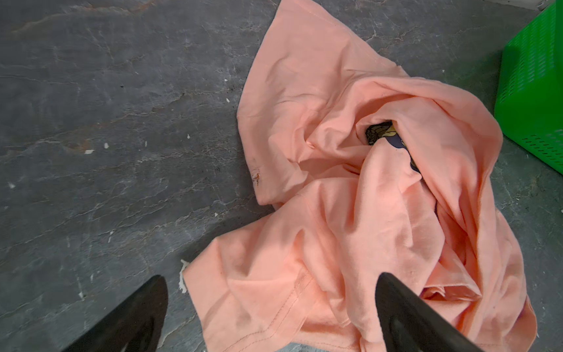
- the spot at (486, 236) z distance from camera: 21 centimetres.
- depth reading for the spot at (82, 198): 18 centimetres.
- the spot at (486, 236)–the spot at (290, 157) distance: 19 centimetres.
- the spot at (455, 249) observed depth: 23 centimetres.
